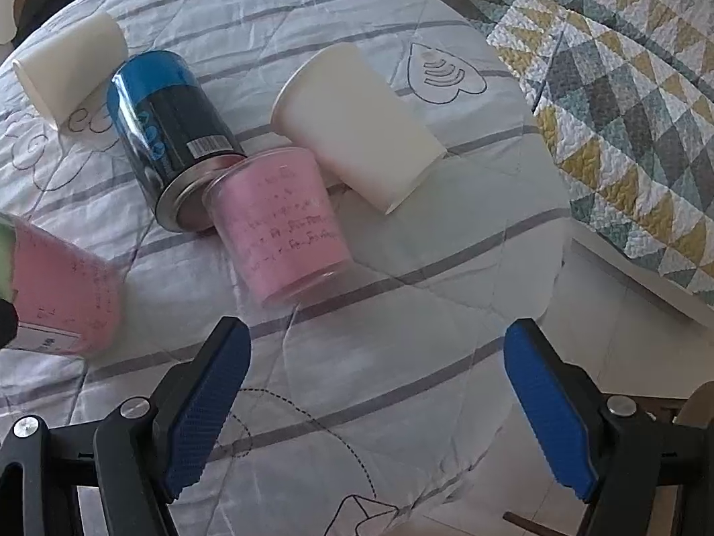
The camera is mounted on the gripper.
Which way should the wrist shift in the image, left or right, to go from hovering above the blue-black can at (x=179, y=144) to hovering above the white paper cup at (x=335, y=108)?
right

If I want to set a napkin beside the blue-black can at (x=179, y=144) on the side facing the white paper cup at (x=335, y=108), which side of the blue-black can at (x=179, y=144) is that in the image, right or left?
right

